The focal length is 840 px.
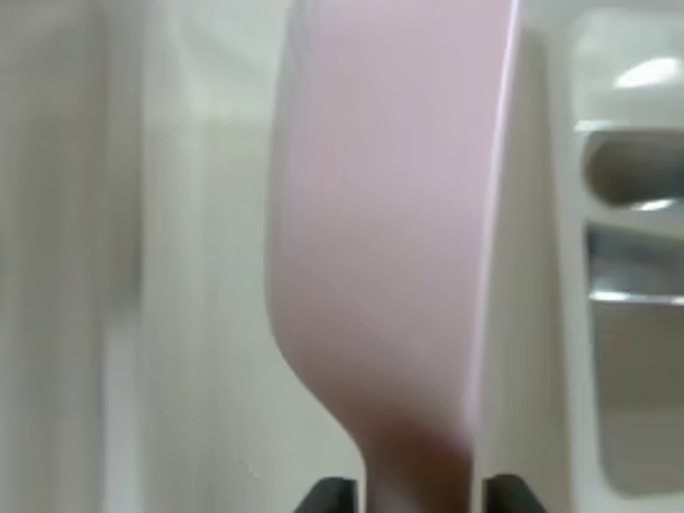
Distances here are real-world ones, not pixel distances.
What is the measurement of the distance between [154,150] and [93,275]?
0.117 ft

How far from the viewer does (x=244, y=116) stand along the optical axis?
19.4 cm

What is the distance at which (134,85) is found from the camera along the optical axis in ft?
0.506

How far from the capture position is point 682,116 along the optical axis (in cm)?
21.0

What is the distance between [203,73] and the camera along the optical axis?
0.579ft

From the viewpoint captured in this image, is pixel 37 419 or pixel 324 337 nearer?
pixel 324 337

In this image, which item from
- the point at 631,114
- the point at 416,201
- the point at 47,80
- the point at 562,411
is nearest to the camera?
the point at 416,201

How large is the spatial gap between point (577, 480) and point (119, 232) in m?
0.097

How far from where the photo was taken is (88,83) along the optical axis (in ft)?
0.500

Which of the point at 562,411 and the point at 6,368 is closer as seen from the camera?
the point at 562,411

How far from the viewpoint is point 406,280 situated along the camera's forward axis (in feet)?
0.271

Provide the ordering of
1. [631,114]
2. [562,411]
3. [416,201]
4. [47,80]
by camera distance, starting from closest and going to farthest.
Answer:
[416,201] → [562,411] → [47,80] → [631,114]

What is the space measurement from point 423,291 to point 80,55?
96 mm

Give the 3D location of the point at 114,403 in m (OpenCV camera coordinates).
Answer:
(-0.045, 0.029, 0.173)

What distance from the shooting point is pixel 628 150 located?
0.209 m

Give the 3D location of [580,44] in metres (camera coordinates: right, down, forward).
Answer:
(0.050, -0.045, 0.170)

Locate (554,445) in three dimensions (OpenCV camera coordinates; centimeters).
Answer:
(4.0, 3.5, 15.5)

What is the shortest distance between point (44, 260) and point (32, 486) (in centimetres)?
4.7

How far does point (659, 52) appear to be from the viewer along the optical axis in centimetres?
18.0

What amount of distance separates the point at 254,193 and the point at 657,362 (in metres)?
0.107

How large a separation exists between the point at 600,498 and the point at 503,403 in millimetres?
25

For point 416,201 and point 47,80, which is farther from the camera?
point 47,80

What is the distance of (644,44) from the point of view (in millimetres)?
176
